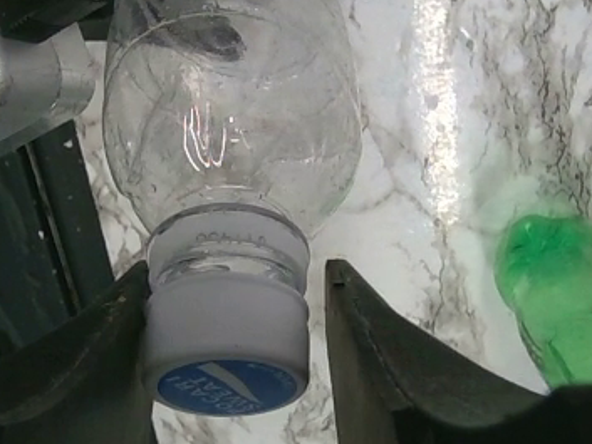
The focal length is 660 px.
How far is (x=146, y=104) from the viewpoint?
0.132 metres

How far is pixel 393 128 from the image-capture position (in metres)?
0.350

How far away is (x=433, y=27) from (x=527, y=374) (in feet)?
0.742

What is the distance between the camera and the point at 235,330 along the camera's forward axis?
4.27 inches

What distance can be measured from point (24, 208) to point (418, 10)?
25.2cm

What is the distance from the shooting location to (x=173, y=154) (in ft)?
0.423

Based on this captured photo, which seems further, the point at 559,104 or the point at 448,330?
the point at 448,330

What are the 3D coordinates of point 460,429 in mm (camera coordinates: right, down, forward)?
(11, 14, 45)

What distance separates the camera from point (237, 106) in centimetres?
12.9

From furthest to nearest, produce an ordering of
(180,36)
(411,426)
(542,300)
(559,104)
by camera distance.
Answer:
(559,104), (542,300), (180,36), (411,426)

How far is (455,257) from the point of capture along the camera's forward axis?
0.383 meters

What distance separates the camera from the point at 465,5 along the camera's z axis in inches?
12.54

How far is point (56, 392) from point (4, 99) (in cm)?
4.6

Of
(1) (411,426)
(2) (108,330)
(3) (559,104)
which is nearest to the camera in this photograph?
(1) (411,426)

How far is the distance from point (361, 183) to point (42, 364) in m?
0.289

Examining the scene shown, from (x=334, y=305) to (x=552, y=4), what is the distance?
25.2 cm

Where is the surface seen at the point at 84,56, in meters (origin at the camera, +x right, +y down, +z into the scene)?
(-0.037, -0.029, 0.111)

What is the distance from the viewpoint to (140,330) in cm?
12.0

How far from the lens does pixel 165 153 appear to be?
0.130 metres

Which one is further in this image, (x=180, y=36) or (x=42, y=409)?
(x=180, y=36)

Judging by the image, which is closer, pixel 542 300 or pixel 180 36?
pixel 180 36

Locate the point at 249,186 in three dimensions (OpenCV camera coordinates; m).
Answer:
(-0.009, -0.007, 0.127)
